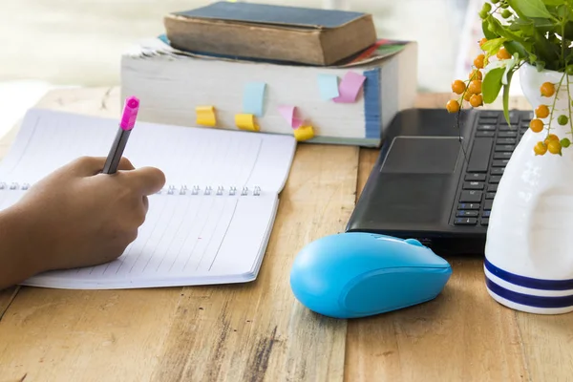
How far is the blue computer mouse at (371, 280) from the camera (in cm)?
99.1
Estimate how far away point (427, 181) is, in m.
1.149
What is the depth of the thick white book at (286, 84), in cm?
130.1
